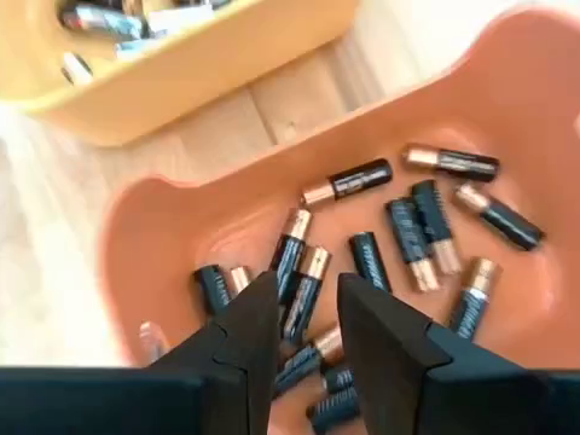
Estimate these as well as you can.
What's the distance to the point at (458, 76) from the camera position? Answer: approximately 178 millimeters
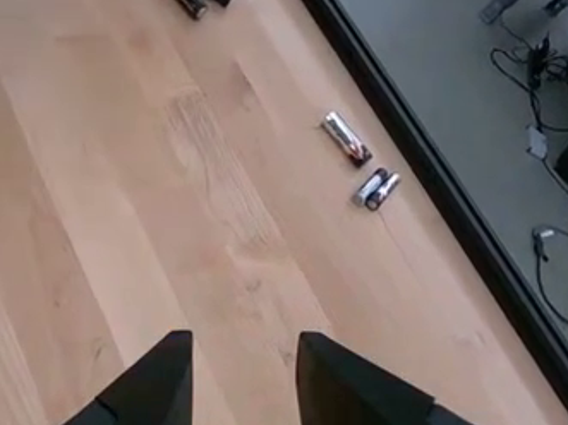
What's the distance to the point at (21, 38) from the camera position? Answer: approximately 363 millimeters
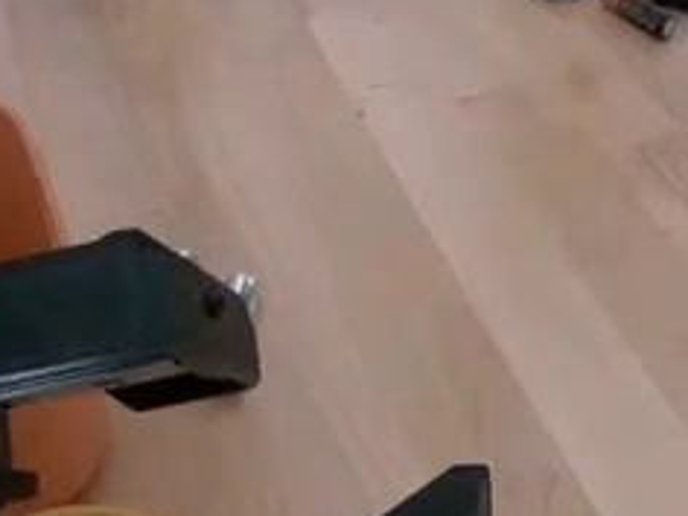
What's the distance to the point at (316, 263) from the camera position? Answer: approximately 403 millimeters
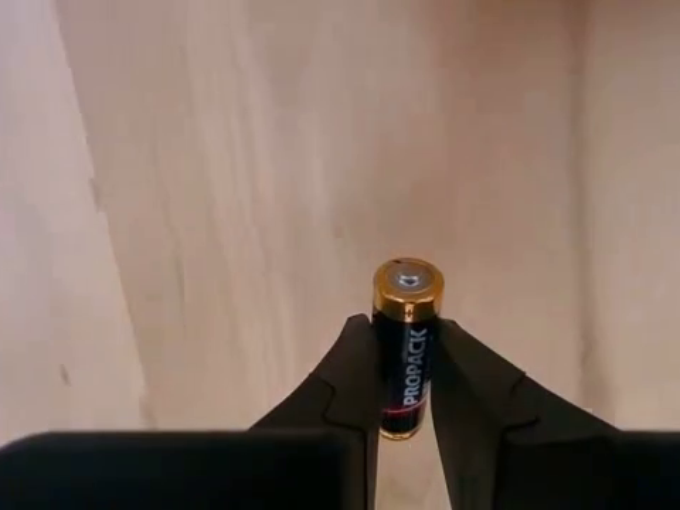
What's the distance to the point at (659, 322) from the camera position? Answer: approximately 175 millimeters
